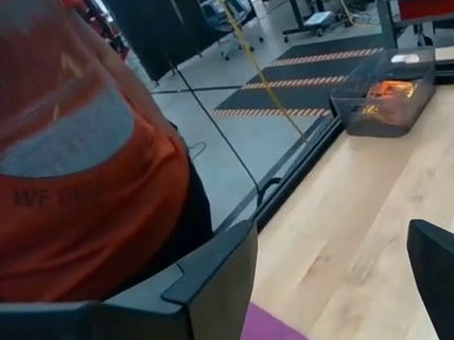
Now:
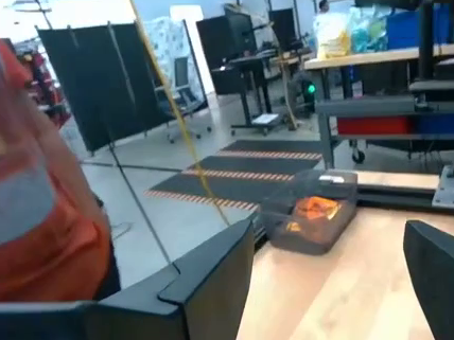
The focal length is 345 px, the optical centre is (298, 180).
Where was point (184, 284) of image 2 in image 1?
on the gripper
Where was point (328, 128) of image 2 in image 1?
[389, 15]
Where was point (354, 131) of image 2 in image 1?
[420, 14]
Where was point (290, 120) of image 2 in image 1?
[344, 15]
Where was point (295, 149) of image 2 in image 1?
[354, 47]
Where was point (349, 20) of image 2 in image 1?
out of view
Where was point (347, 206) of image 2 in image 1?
[424, 84]
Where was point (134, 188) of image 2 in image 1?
[204, 106]
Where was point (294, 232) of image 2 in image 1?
[371, 116]
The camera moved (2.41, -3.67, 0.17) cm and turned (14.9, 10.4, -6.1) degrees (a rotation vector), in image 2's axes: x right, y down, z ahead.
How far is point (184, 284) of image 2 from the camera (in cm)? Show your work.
Same point in image 1: it moves with the camera, so can't triangulate
Depth ≈ 6.5 cm
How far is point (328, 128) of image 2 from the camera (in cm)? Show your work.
Same point in image 1: (389, 15)
Lens distortion: small
With the camera's turn undone = (389, 15) rotated by (-14.9, -10.4, 6.1) degrees = (330, 125)
Disparity in y = 125 - 128 = -3 px, too small to triangulate
Depth ≈ 259.5 cm
